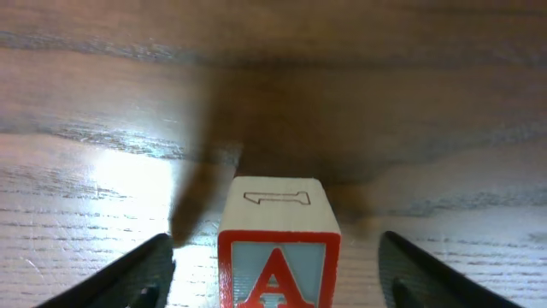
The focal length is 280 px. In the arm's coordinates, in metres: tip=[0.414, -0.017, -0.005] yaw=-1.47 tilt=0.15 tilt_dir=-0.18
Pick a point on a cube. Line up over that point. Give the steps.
Cube: at (279, 256)
Spot straight below the gripper: (269, 242)
Offset right in the picture ≈ 0.001 m
Offset up in the picture ≈ 0.018 m (as if seen from straight overhead; perspective puts the point's pixel below the landing spot)
Picture right, in the arm's axes = (cos(yaw), sin(yaw)) = (cos(-1.47), sin(-1.47)) = (0.101, -0.995)
Picture up, in the arm's axes = (-sin(yaw), cos(yaw)) = (0.995, 0.101)
Move = offset right × picture right + offset up × picture up = 0.001 × (0.101, -0.995) + 0.018 × (0.995, 0.101) = (0.018, 0.001) m
New position = tip + move = (0.414, -0.017) + (0.018, 0.001) = (0.432, -0.016) m
Distance to move = √(0.018² + 0.001²) = 0.018 m
Lined up before moving (within 0.02 m)? 0.018 < 0.02, so yes
